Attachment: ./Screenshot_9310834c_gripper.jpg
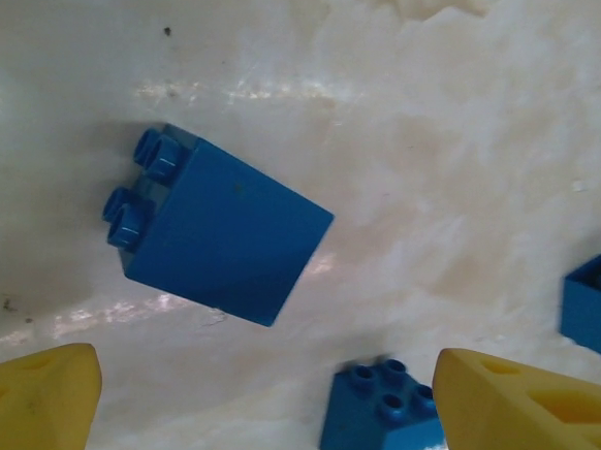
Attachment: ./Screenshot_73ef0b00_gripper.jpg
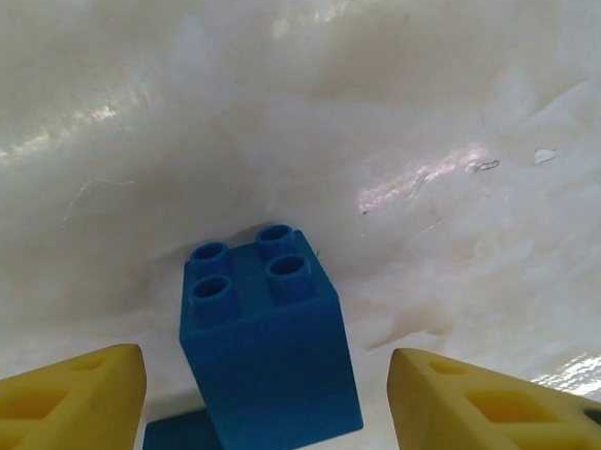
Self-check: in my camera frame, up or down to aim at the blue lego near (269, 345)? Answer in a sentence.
Pointing the TCP at the blue lego near (269, 345) means moving it in the image up.
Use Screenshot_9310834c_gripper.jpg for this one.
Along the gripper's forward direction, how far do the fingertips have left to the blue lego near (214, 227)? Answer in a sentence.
The approach-axis offset between the TCP and the blue lego near (214, 227) is 0.2 in.
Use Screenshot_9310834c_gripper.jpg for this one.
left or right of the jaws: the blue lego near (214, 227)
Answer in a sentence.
Aligning the TCP with the blue lego near (214, 227) requires a shift to the left.
